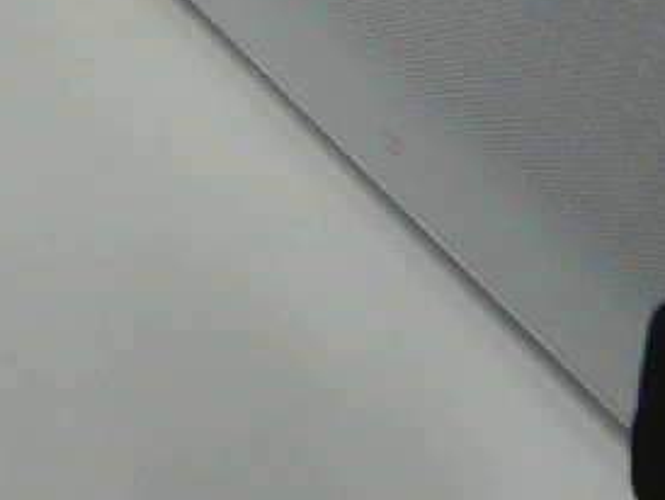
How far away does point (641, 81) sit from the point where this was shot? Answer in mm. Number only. 327
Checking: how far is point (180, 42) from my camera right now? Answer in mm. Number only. 504
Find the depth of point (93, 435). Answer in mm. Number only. 393
